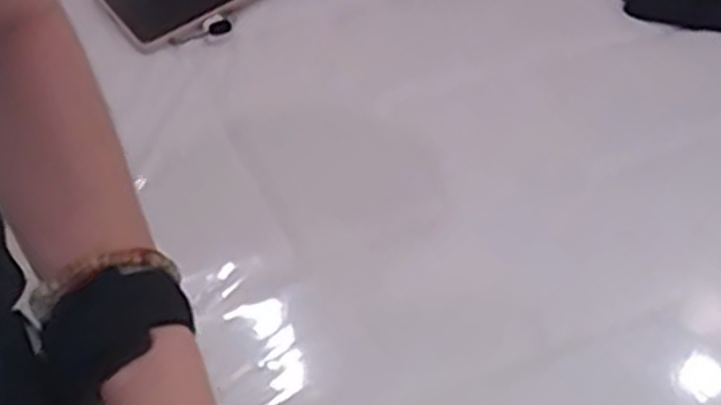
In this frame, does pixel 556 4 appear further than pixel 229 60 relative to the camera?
Yes

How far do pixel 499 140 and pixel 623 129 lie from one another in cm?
10.4

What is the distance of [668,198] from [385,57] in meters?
0.232

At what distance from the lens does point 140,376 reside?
32.6 centimetres

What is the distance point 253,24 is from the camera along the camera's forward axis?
718 mm

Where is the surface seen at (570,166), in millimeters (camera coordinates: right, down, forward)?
(151, -26, 686)

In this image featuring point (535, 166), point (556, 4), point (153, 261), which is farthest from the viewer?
point (556, 4)

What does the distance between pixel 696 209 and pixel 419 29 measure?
25.0cm

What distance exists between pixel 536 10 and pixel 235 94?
273mm

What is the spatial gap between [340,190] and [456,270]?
9.4 centimetres

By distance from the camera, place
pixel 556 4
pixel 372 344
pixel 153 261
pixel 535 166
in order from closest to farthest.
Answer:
pixel 153 261
pixel 372 344
pixel 535 166
pixel 556 4

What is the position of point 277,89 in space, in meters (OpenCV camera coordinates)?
(-0.061, -0.083, 0.686)

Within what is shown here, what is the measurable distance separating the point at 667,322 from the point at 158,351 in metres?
0.390

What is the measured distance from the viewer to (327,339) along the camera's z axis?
0.587 metres

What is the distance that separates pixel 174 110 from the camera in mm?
663

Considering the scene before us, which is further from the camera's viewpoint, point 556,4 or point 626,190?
point 556,4

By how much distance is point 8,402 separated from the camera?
1.165 feet

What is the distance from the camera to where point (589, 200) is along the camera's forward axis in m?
0.671

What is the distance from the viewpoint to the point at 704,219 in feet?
2.240

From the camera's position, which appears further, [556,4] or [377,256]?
[556,4]

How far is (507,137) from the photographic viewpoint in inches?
27.31

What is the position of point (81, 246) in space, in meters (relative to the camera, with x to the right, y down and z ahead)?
(-0.107, 0.017, 0.360)

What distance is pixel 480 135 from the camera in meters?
0.687
